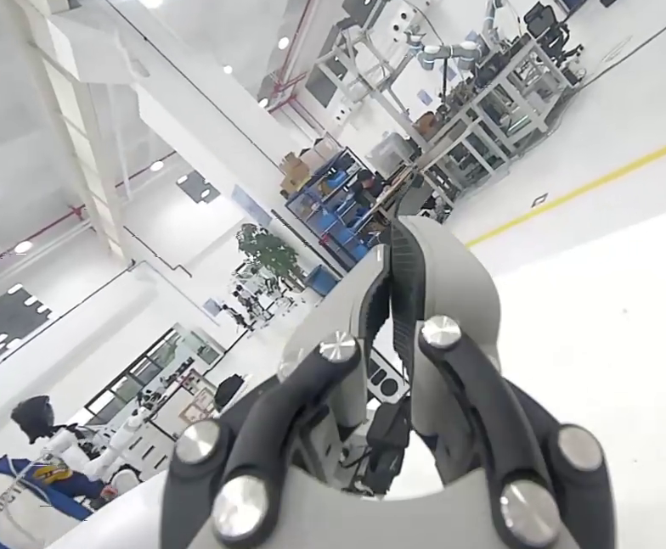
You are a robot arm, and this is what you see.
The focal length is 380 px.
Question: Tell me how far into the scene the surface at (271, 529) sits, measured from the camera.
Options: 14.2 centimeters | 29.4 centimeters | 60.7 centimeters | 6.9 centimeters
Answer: 6.9 centimeters

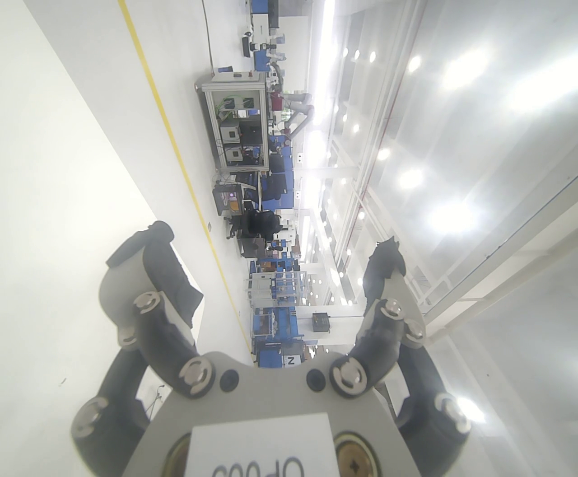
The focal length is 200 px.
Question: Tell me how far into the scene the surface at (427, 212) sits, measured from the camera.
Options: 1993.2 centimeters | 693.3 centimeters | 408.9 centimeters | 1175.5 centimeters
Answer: 408.9 centimeters

